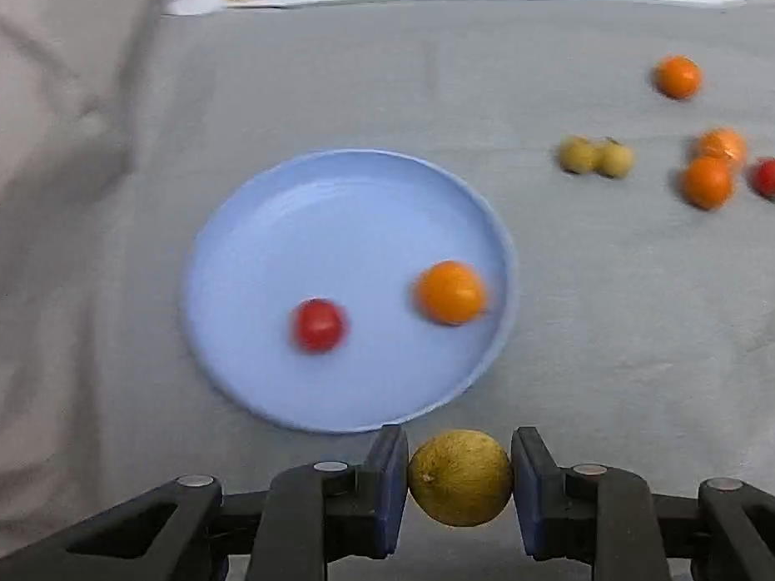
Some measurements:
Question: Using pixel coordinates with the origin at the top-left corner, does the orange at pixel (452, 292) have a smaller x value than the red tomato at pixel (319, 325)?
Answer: No.

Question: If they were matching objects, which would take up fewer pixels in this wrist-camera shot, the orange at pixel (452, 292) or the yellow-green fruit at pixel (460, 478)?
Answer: The orange.

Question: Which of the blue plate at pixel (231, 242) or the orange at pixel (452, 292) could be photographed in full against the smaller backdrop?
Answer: The orange.

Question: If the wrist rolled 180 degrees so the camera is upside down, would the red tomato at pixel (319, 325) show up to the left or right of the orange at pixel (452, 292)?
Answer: Right.

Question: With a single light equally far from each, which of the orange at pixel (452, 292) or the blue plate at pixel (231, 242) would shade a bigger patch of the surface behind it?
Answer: The blue plate.

